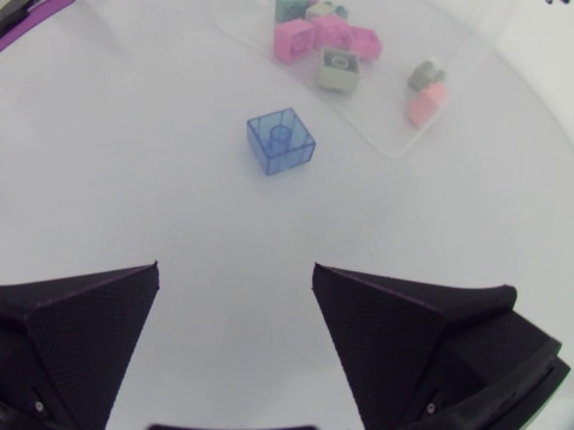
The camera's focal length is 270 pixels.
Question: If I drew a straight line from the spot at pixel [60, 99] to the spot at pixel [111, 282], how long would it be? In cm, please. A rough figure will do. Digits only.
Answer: 24

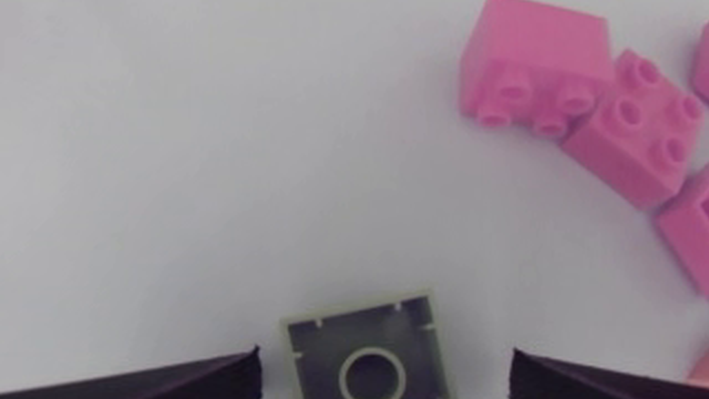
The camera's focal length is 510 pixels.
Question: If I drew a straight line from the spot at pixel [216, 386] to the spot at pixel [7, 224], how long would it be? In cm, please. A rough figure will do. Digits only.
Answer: 9

